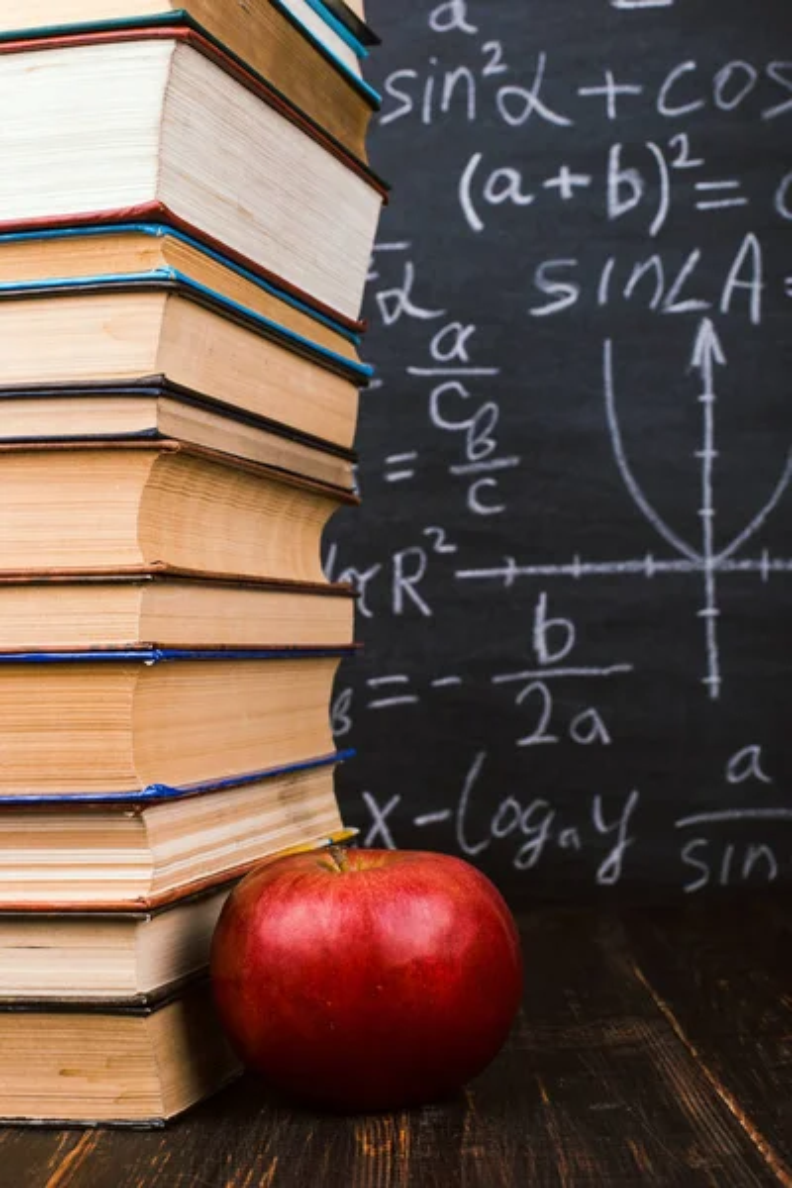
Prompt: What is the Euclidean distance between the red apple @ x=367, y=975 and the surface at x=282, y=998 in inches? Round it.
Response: It comes to 1 inch.

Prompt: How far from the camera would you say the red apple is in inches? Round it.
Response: 23 inches or so.

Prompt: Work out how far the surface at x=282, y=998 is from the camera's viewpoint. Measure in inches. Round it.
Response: 24 inches or so.

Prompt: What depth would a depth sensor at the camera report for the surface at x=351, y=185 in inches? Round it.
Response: The camera is 27 inches from the surface at x=351, y=185.

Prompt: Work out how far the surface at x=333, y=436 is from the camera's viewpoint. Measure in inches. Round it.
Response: I'd say 28 inches.

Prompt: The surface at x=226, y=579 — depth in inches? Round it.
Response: Estimated at 25 inches.

